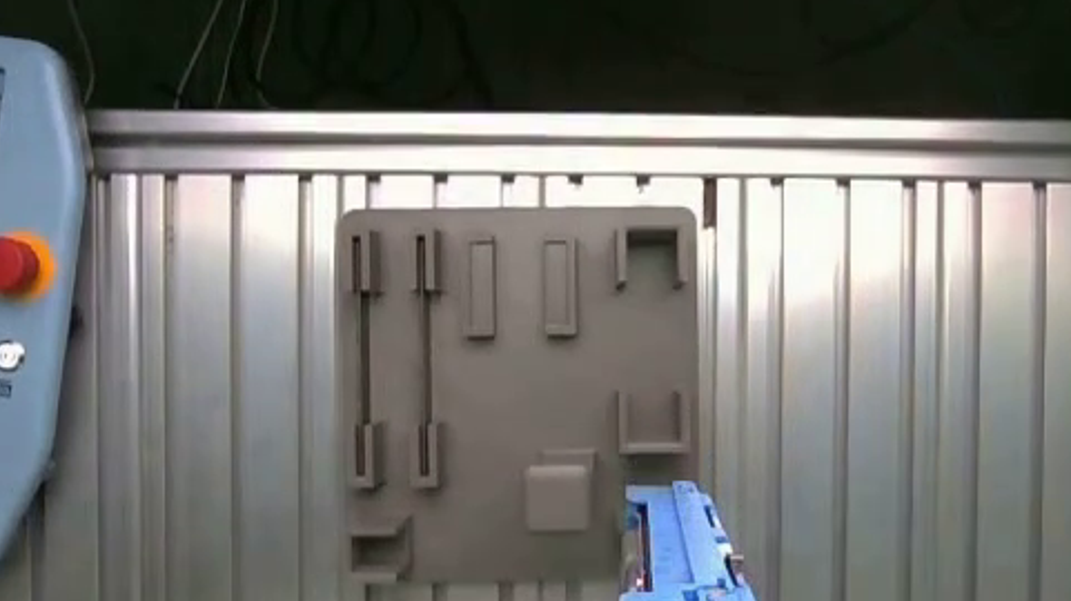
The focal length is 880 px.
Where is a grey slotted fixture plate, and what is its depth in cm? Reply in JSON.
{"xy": [519, 343], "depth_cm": 51.2}
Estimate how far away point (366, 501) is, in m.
0.509
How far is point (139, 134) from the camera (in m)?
0.515
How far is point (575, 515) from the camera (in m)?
0.381
